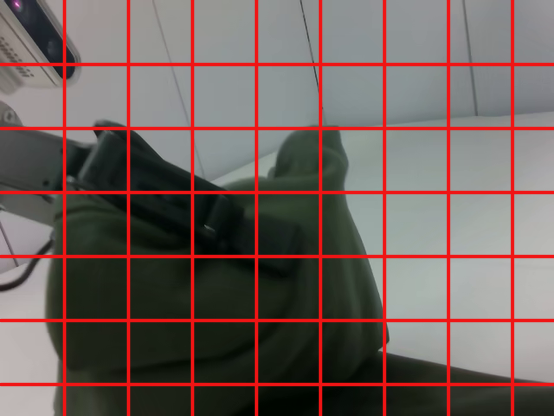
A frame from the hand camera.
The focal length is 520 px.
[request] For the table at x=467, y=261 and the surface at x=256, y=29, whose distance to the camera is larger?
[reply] The surface at x=256, y=29.
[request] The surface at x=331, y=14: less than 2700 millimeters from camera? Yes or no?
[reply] Yes.
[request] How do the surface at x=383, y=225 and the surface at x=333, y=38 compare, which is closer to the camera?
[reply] The surface at x=383, y=225.
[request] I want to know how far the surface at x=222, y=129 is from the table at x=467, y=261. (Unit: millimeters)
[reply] 701 millimeters.
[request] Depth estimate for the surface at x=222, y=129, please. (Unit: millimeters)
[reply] 1067 millimeters.
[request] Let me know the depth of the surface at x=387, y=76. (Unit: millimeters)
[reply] 1098 millimeters.
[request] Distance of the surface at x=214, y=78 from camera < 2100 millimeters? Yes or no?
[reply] Yes.
